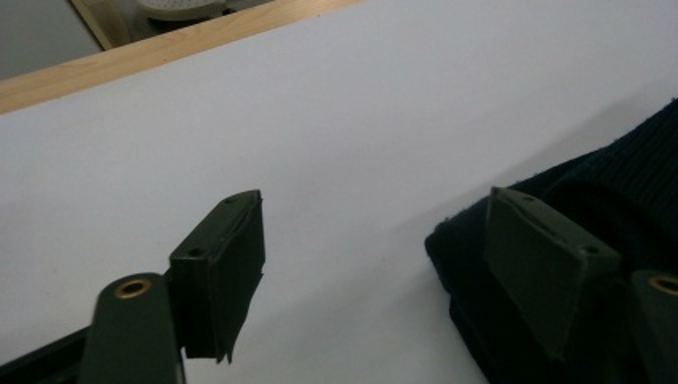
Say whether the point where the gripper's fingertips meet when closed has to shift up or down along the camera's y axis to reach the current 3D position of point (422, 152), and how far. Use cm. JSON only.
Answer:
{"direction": "up", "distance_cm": 2.9}

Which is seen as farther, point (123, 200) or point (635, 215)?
point (123, 200)

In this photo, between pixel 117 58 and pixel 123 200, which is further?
pixel 117 58

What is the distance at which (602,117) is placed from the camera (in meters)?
0.192

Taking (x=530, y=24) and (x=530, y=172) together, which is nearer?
(x=530, y=172)

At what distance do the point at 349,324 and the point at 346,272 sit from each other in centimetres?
2.1

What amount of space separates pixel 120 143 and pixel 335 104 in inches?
5.22

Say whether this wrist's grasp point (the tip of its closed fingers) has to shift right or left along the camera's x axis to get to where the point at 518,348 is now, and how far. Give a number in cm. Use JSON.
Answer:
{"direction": "right", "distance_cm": 4.2}

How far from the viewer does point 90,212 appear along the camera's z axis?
0.179m

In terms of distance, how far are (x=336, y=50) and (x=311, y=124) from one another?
0.257 feet

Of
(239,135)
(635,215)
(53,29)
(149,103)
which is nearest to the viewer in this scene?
(635,215)

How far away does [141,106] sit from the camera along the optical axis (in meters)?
0.230

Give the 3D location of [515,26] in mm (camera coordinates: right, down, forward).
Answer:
(130, -123, 255)

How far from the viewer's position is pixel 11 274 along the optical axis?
16.0cm

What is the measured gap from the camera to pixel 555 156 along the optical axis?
0.585 ft

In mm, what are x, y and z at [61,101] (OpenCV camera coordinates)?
(-193, -63, 239)

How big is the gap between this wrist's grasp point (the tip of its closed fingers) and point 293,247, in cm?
5.7

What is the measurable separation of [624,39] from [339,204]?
23.2 cm

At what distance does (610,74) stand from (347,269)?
0.677ft

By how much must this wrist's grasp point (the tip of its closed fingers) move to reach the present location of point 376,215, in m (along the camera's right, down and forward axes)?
(0.008, 0.003, 0.052)

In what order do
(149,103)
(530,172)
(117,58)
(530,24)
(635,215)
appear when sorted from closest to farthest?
(635,215) → (530,172) → (149,103) → (530,24) → (117,58)

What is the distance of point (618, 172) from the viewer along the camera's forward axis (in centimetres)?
12.1

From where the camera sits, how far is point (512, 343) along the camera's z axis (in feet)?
0.331

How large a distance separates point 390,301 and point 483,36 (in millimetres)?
210

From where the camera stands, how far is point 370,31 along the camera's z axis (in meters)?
0.265

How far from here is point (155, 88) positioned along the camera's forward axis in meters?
0.240

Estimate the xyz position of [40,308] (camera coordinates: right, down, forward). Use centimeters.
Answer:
(-13.0, 5.0, 14.9)
